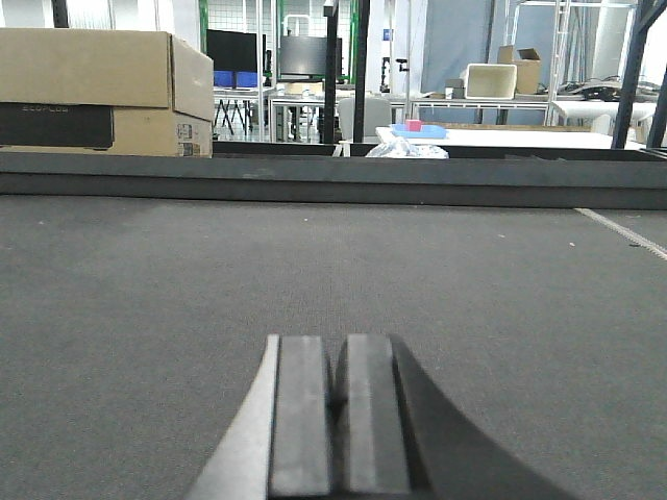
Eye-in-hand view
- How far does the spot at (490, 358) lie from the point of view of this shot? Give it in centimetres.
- ~45.0 cm
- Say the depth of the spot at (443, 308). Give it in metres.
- ~0.541 m
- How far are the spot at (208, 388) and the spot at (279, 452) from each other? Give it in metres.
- ~0.338 m
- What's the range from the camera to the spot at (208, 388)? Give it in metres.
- ~0.399 m
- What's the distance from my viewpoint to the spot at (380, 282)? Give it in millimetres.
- ~601 mm
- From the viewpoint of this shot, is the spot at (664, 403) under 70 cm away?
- Yes
